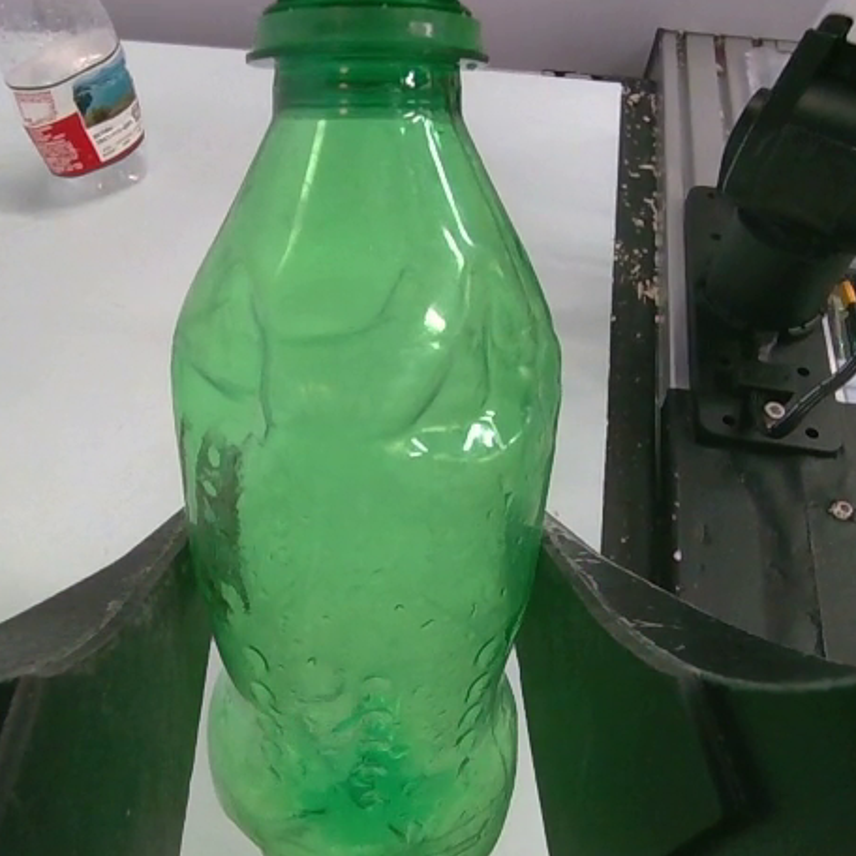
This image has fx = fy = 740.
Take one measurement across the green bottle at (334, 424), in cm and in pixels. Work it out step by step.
Real size ≈ 5.7 cm
Edge pixels: (179, 424), (554, 424)
Size in pixels = 554 - 179 = 375 px
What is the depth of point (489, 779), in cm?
13.2
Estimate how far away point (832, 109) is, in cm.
29.8
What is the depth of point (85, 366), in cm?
41.3
